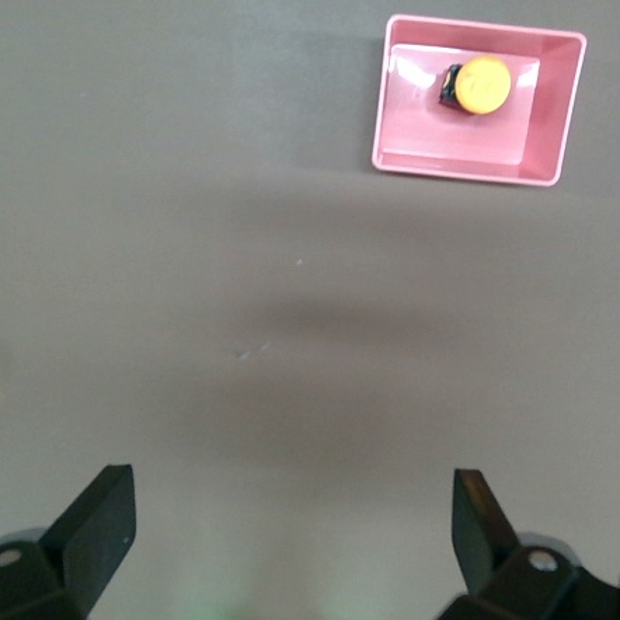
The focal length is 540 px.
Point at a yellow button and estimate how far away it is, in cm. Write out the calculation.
Position in the image: (486, 79)
Opposite edges: (455, 84), (511, 84)
Apparent size = 511 − 455 = 56 px
True size ≈ 4.0 cm
Depth = focal length × true size ÷ apparent size = 540 × 4.0 ÷ 56 = 38.6 cm
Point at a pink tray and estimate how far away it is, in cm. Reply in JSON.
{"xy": [514, 143], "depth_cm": 47.4}
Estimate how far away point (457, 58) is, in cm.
45.3
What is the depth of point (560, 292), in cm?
51.5
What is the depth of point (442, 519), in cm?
59.1
